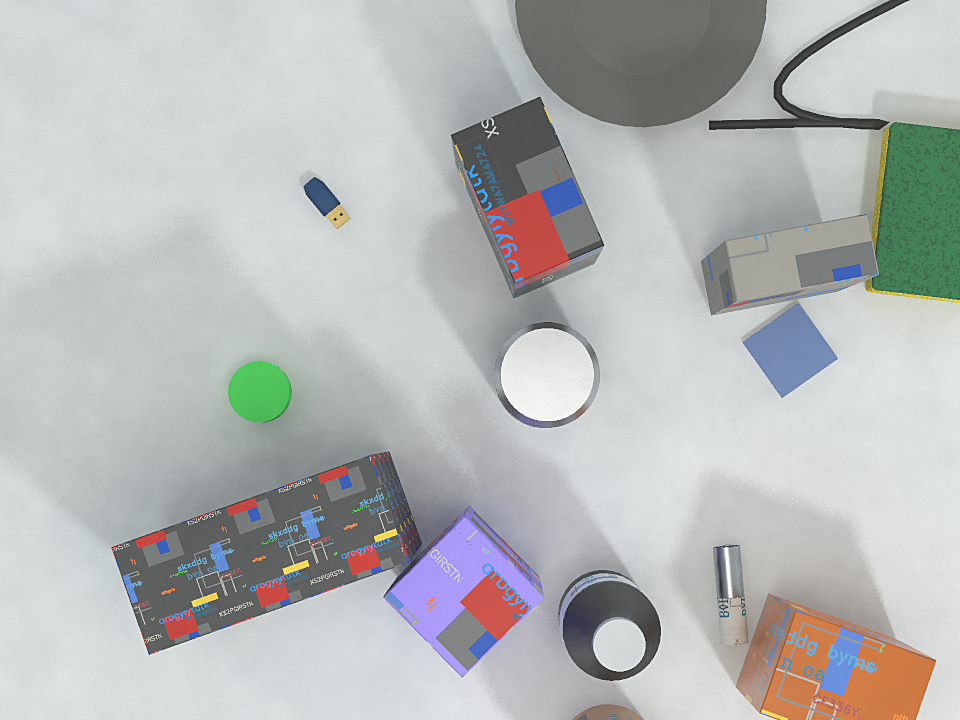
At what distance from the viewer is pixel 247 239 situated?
5.343 feet

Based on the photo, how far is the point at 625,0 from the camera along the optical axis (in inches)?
64.05

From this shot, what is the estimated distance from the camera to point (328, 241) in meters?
1.628

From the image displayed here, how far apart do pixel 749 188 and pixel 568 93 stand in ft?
0.453

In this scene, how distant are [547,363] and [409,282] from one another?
16.3 centimetres

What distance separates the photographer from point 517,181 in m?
1.462

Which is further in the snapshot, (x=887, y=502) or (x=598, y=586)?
(x=887, y=502)

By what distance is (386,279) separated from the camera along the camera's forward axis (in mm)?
1627

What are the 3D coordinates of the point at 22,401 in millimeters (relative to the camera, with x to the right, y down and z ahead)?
(-308, 28, 1627)

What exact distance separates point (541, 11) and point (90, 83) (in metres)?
0.309

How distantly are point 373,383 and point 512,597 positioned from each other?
0.840 feet

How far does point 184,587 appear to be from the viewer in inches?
54.85

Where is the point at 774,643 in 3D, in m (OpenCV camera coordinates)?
(0.184, 0.177, 1.505)

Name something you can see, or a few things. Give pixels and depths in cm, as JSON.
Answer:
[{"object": "bottle", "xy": [608, 625], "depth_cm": 138.9}, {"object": "box", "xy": [268, 551], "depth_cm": 139.3}]

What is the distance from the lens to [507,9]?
1.632 meters

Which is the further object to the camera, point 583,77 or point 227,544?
point 583,77

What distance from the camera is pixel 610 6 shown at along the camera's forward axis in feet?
5.338
